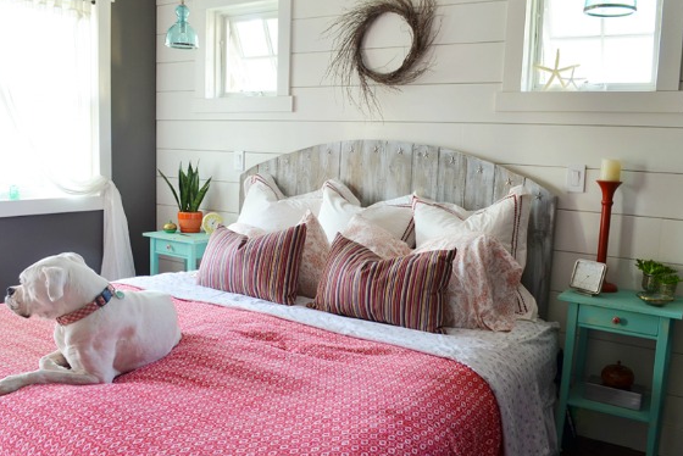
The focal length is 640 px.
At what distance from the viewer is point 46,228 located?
3667 millimetres

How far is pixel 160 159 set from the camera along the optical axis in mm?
4276

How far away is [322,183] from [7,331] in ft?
5.74

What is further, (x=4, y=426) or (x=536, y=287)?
(x=536, y=287)

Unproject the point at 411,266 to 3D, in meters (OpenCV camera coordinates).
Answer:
(0.26, 0.14, 2.38)

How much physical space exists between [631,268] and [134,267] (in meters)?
2.97

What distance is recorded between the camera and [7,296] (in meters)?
1.73

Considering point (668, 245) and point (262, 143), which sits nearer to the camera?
point (668, 245)

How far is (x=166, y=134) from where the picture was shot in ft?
13.9

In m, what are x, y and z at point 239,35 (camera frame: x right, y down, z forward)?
(-0.63, -1.19, 3.97)

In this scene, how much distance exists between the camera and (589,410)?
2.77 m

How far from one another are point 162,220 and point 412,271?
96.3 inches

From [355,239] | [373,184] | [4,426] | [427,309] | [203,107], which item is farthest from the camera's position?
[203,107]

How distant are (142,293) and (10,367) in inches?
16.7

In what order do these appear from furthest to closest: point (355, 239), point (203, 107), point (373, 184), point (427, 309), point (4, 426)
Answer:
1. point (203, 107)
2. point (373, 184)
3. point (355, 239)
4. point (427, 309)
5. point (4, 426)

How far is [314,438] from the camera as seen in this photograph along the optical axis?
1458mm

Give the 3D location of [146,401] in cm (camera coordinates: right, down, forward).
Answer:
(-49, 44, 161)

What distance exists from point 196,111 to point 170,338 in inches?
91.3

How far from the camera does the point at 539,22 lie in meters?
2.94

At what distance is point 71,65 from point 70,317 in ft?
8.02

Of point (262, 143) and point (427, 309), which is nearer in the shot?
point (427, 309)

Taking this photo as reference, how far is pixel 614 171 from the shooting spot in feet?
8.49

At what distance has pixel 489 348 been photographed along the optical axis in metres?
2.22
